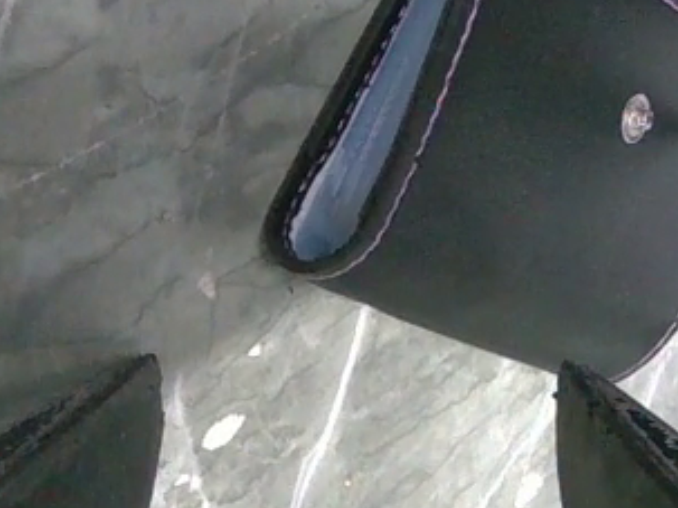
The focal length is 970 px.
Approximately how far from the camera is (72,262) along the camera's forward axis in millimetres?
140

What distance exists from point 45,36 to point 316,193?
0.045 metres

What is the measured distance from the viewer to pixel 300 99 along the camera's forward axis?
0.512 ft

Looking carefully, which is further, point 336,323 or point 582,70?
point 336,323

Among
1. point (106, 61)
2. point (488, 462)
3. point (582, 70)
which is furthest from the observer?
point (488, 462)

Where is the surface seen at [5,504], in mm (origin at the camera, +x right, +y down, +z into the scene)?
(-31, 24, 92)

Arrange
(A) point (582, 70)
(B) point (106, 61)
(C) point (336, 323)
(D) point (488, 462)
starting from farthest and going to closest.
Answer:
(D) point (488, 462) > (C) point (336, 323) > (A) point (582, 70) > (B) point (106, 61)

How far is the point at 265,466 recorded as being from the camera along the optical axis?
0.179 metres

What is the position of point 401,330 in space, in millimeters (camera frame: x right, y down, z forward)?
(13, 15, 192)

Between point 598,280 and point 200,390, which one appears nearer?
point 200,390

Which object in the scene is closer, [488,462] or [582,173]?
[582,173]

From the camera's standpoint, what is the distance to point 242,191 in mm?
155

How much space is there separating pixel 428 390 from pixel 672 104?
76 millimetres

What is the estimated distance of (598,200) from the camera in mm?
174

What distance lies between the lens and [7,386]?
140 mm

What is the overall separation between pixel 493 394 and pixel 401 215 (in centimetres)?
8.8

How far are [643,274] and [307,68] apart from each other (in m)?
0.084

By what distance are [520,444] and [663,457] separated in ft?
0.451

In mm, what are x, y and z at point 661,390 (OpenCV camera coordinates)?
(95, 40, 277)

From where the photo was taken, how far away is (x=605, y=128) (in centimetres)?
16.7

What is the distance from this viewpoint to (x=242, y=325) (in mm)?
164

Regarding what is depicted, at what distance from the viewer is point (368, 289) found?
0.503 feet

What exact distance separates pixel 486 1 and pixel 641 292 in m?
0.083
